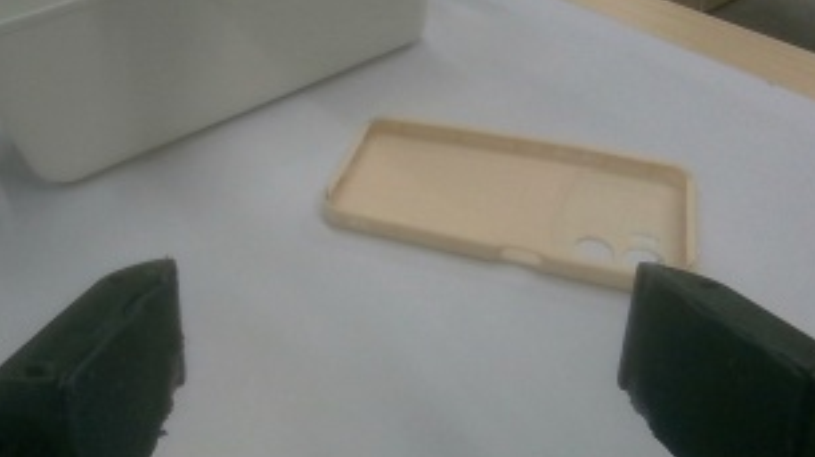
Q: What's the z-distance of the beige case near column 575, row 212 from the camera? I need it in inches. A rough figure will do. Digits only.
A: 11
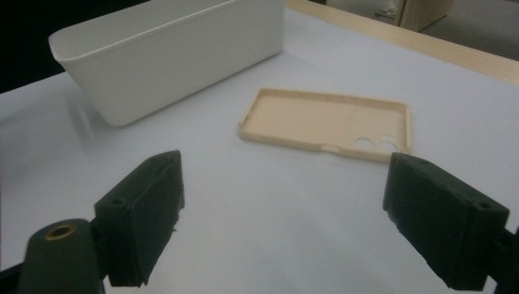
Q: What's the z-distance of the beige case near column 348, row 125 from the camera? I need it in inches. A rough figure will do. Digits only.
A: 11
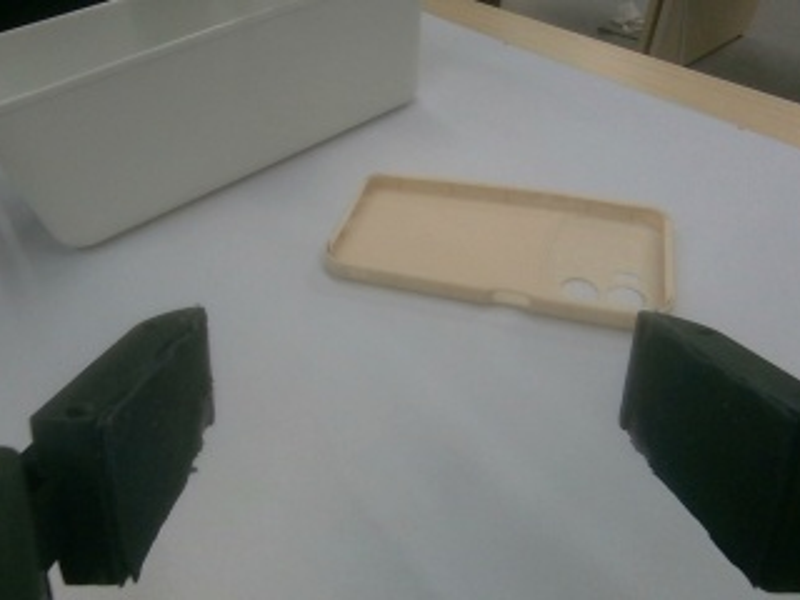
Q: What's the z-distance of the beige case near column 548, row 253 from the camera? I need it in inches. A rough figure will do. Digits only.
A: 11
